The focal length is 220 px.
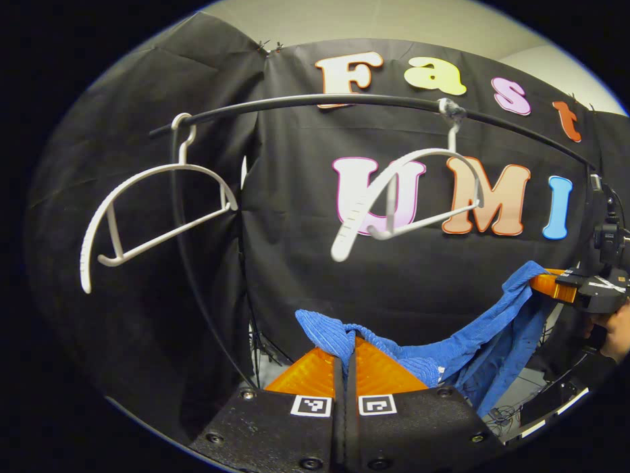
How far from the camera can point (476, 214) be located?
577mm

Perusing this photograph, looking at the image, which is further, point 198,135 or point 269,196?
point 269,196

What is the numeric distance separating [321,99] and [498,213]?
0.713 meters

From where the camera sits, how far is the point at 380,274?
75.7cm

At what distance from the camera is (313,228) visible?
0.804 metres

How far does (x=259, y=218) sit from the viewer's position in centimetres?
82.5

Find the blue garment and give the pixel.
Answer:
[472, 332]

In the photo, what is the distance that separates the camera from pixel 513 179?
1.596 feet

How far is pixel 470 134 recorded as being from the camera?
0.520 metres

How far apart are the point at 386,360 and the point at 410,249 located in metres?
0.673

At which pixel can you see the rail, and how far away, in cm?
(345, 100), 21.3 cm

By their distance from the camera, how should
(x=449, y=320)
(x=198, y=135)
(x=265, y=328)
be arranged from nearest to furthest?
(x=198, y=135), (x=449, y=320), (x=265, y=328)

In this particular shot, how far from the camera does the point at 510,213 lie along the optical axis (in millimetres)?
519

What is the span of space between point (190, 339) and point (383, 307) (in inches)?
30.39

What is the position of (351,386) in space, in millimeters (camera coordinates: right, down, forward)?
(14, 77, 74)

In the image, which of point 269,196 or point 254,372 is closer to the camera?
point 269,196

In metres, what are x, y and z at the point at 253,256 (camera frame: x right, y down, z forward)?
(-0.254, 0.091, 0.860)

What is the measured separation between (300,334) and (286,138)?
3.199 feet

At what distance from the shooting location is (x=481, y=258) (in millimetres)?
606
